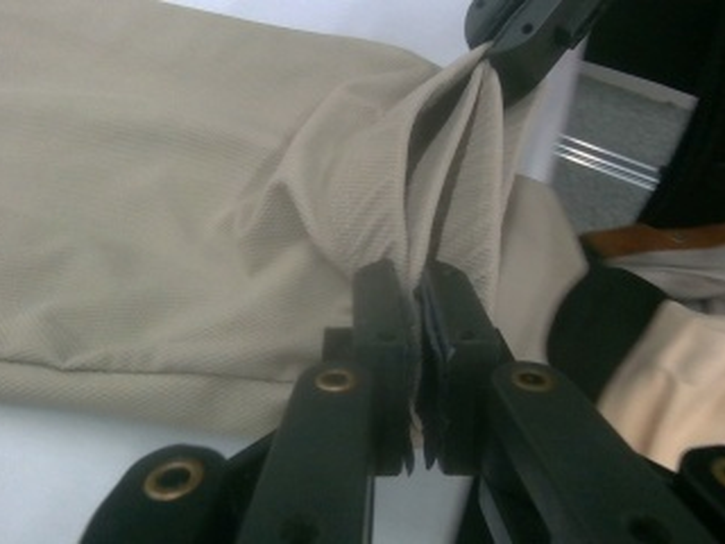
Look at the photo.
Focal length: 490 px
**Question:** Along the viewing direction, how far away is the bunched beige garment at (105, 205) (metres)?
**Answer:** 0.164 metres

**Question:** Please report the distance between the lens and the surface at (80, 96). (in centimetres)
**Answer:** 18.3 centimetres

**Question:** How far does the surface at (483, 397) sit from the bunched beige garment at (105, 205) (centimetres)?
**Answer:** 14.4 centimetres

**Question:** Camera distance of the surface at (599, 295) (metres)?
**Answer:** 0.272 metres

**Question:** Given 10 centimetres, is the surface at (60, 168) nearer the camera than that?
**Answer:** No

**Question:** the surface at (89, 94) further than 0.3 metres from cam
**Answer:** No

